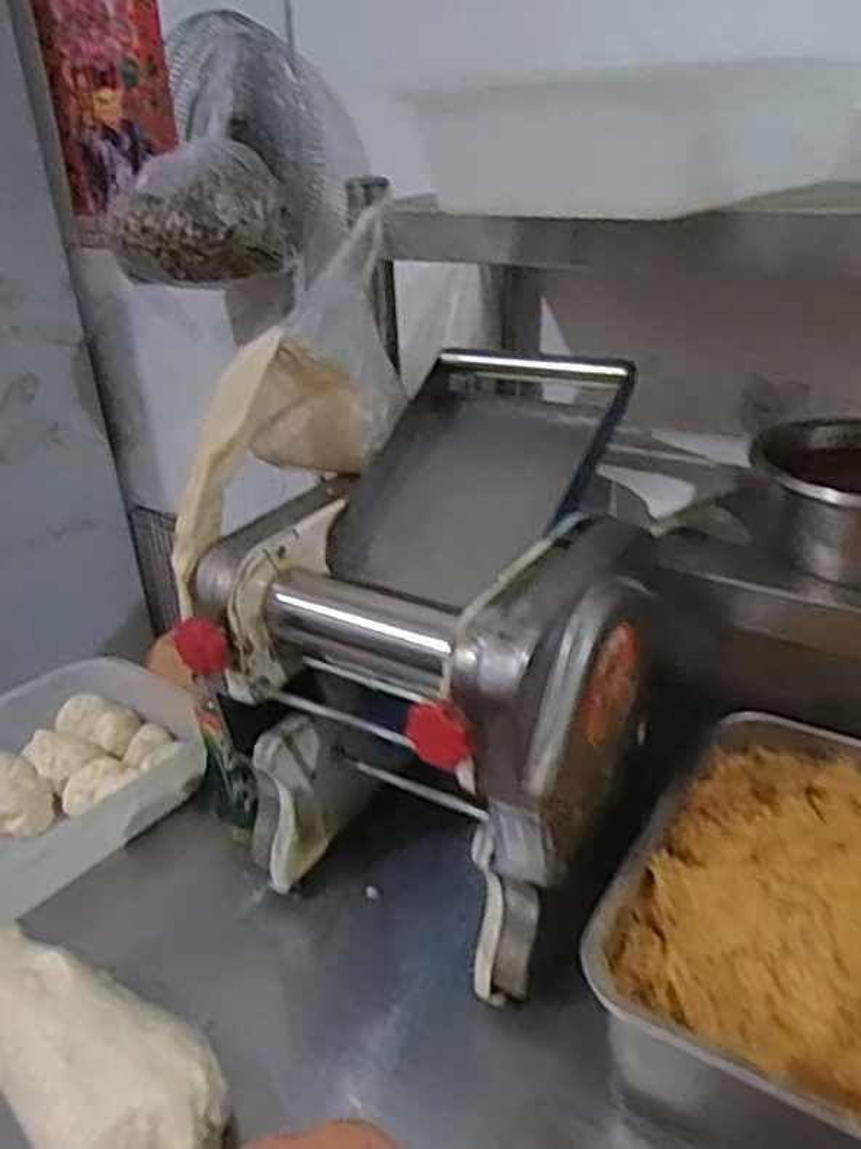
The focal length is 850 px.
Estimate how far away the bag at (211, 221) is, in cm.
101.4
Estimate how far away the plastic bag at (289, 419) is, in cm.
72.0
